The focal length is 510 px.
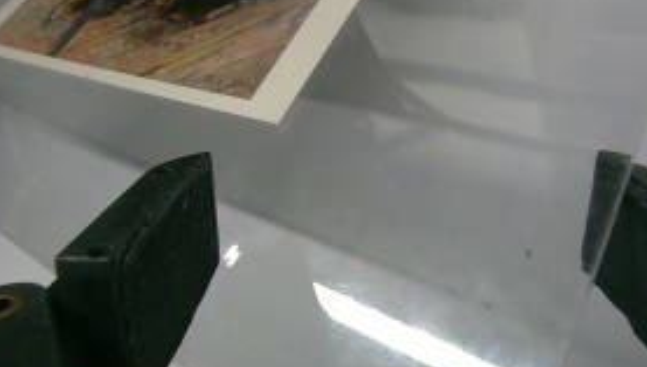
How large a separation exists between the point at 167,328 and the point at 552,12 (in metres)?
0.165

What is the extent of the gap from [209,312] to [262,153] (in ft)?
0.205

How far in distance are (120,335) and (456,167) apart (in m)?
0.120

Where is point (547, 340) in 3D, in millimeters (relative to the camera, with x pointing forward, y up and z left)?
(129, -40, -58)

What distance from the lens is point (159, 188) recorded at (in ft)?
0.283

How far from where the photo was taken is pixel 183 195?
85 millimetres

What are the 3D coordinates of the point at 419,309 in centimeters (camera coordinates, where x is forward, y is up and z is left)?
(14.7, -3.6, -2.8)

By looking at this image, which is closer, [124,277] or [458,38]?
[124,277]

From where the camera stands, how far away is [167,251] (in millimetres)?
79

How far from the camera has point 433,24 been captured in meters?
0.196

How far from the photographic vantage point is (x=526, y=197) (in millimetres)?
147

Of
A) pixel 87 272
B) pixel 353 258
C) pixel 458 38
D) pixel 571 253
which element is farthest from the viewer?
pixel 458 38

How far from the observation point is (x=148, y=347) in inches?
2.95

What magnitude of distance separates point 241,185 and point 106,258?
13.3cm

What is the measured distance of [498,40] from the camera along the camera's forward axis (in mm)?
179

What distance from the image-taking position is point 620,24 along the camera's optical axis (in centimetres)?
16.1

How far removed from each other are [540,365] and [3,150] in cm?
28.8

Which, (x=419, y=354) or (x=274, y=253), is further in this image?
(x=274, y=253)

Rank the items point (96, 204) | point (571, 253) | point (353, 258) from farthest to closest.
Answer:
point (96, 204) → point (353, 258) → point (571, 253)

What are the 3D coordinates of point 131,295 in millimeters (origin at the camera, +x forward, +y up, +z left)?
(70, -15, 25)

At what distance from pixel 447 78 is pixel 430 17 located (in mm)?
33

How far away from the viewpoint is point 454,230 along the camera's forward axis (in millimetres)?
154

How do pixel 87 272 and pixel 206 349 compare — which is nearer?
pixel 87 272
